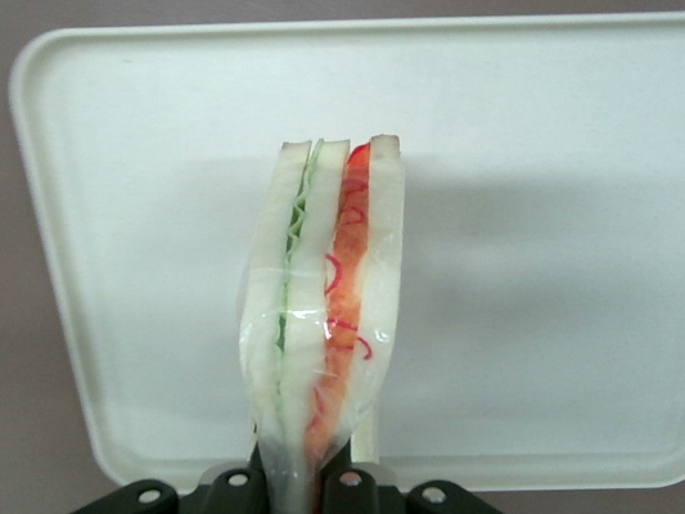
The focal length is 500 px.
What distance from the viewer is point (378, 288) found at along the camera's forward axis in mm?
142

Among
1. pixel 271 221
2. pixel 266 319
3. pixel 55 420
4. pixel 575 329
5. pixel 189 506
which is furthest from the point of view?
pixel 55 420

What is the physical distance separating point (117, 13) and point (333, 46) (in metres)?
0.103

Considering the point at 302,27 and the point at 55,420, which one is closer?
the point at 302,27

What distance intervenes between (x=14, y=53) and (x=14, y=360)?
0.566 feet

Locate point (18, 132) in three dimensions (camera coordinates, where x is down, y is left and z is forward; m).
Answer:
(-0.063, 0.165, 0.256)

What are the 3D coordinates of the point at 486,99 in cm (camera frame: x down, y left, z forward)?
(-7.6, -7.0, 24.5)

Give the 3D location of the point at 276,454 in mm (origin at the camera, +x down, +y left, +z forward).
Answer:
(51, 17, 125)

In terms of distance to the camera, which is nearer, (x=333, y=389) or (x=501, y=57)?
(x=333, y=389)

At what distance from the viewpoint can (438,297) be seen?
0.906 feet

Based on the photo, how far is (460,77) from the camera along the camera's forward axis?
24.3cm

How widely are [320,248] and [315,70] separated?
127mm

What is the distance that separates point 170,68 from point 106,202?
0.078 metres

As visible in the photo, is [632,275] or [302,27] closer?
[302,27]

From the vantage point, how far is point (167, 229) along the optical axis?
26.9 cm

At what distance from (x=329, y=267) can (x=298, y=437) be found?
0.159 feet

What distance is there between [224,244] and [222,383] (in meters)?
0.087

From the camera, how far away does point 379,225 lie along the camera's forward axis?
6.13 inches

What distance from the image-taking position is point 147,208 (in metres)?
0.266

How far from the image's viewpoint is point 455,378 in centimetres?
29.1

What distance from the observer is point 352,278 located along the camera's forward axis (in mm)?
144

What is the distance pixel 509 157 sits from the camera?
253 mm

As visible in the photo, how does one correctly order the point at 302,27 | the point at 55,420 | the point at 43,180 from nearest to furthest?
the point at 302,27 → the point at 43,180 → the point at 55,420
